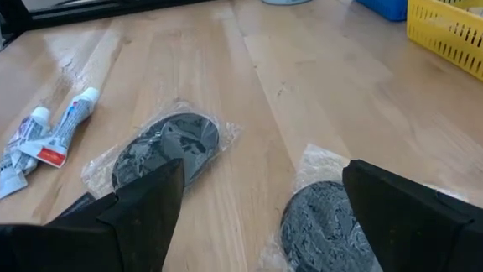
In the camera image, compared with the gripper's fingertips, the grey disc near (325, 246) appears lower.
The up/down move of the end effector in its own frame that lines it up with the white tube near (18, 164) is 0.058 meters down.
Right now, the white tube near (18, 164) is 0.229 meters from the gripper tips.
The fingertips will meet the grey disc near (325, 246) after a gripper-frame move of 0.039 meters right, 0.062 meters down and 0.024 meters forward.
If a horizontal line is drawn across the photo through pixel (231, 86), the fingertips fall below it.
